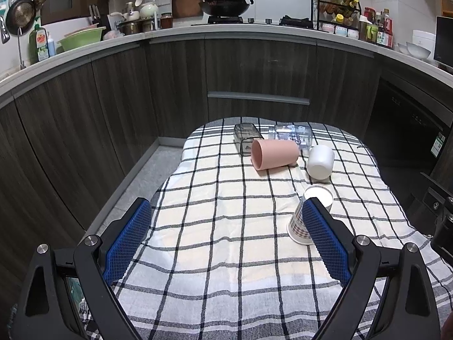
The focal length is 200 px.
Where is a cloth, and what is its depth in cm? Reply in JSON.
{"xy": [217, 271], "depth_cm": 26.6}
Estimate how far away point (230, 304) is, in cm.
21.8
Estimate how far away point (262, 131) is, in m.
0.632
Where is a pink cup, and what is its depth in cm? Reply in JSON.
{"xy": [267, 153], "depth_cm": 43.9}
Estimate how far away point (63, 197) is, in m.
0.560
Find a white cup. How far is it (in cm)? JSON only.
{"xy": [319, 166], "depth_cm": 41.3}
